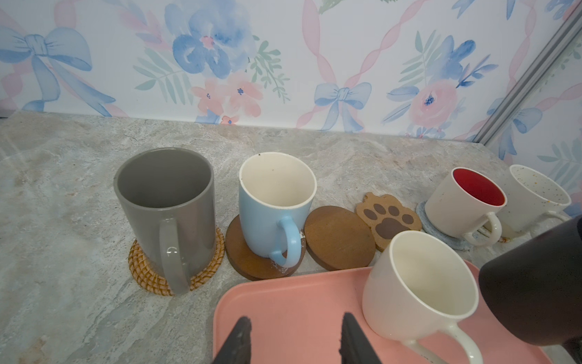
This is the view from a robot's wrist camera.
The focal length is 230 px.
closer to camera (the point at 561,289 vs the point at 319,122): The point at 561,289.
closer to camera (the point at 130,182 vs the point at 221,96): The point at 130,182.
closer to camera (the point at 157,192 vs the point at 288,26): The point at 157,192.
